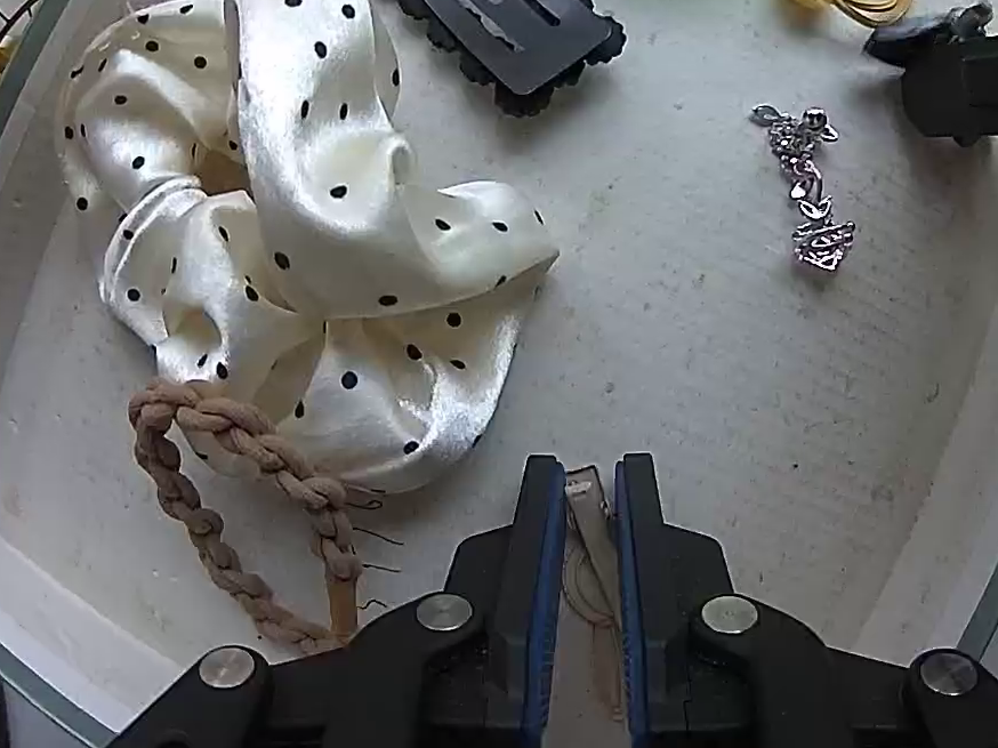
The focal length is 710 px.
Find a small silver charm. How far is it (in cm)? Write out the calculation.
Location: (823, 239)
Edge pixels: (792, 119), (838, 265)
Span in pixels = √((838 − 792)² + (265 − 119)²) = 153 px
True span ≈ 3.1 cm
Depth = focal length × true span / span in pixels = 710 × 3.1 / 153 = 14.4 cm
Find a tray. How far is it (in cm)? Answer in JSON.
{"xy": [868, 429], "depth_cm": 13.6}
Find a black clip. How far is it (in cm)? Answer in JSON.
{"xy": [493, 1], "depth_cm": 12.5}
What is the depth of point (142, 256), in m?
0.106
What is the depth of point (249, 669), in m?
0.061
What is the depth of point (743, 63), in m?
0.136
